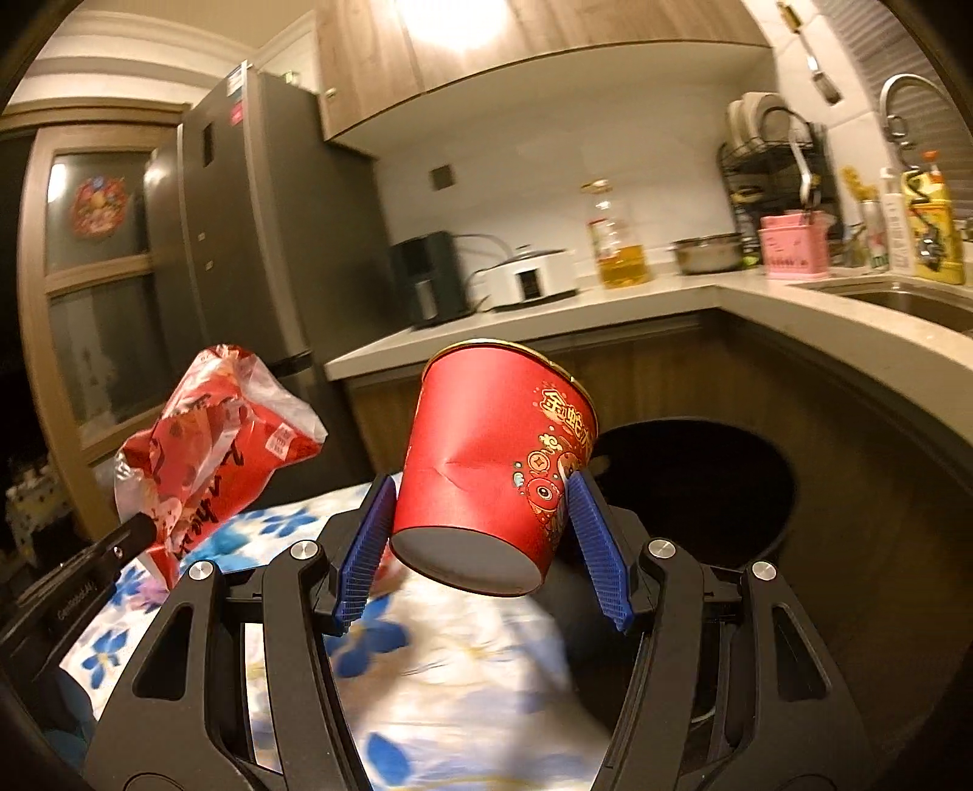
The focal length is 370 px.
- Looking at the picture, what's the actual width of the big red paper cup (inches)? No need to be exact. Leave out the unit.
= 2
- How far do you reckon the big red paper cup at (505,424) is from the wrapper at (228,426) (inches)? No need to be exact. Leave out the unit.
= 5
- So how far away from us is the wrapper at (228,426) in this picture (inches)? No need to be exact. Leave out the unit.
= 6
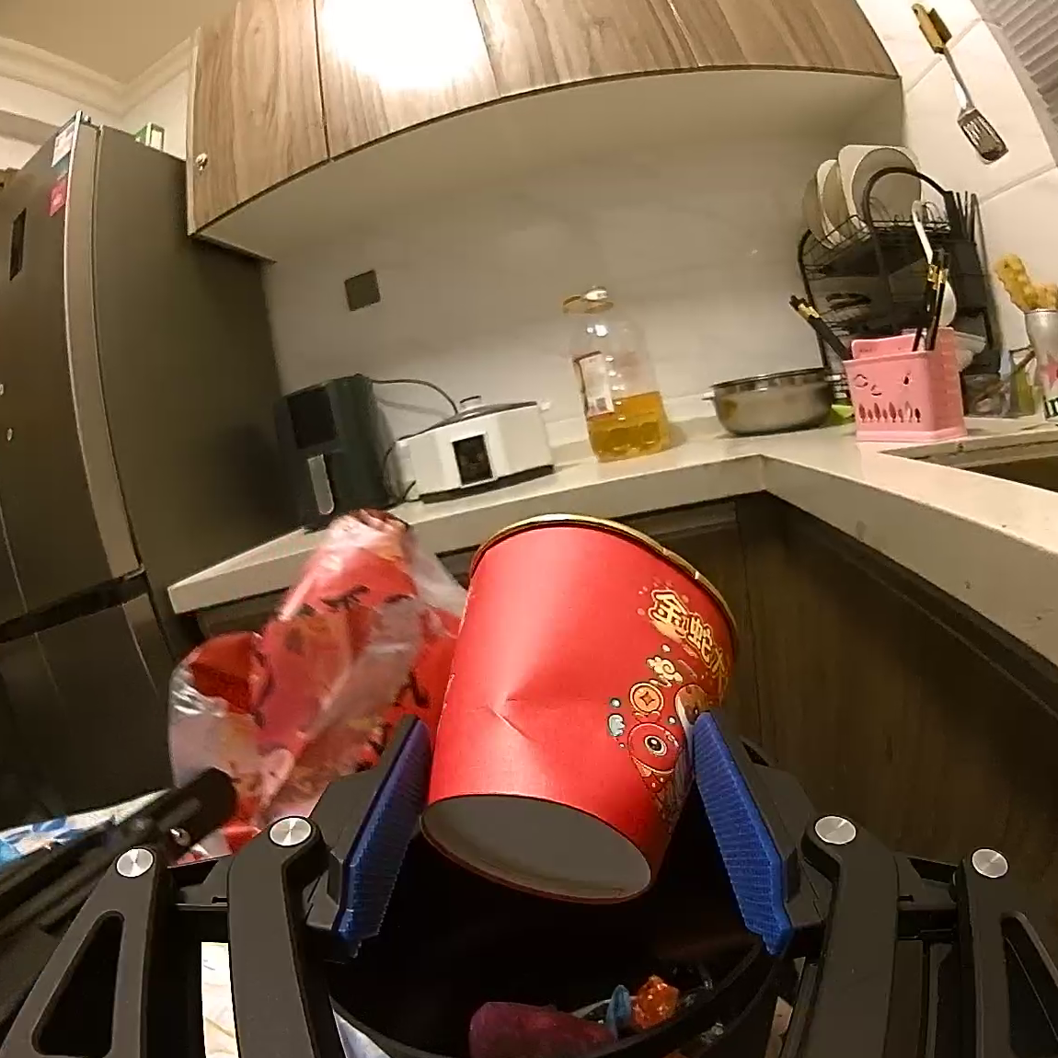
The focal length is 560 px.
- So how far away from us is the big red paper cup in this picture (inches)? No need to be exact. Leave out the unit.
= 5
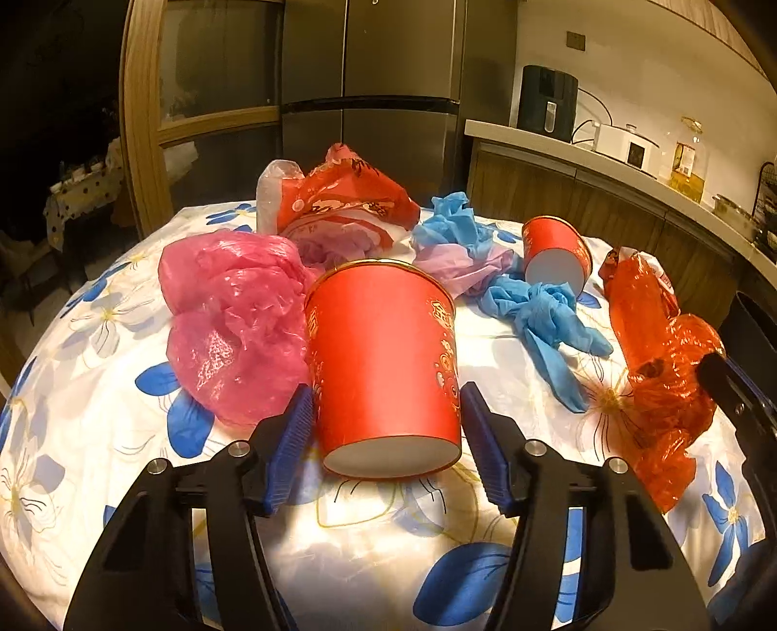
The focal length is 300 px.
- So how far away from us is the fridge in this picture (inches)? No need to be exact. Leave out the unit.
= 26
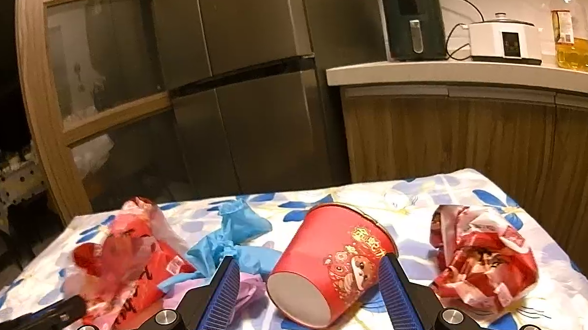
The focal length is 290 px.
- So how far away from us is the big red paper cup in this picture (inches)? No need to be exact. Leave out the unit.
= 7
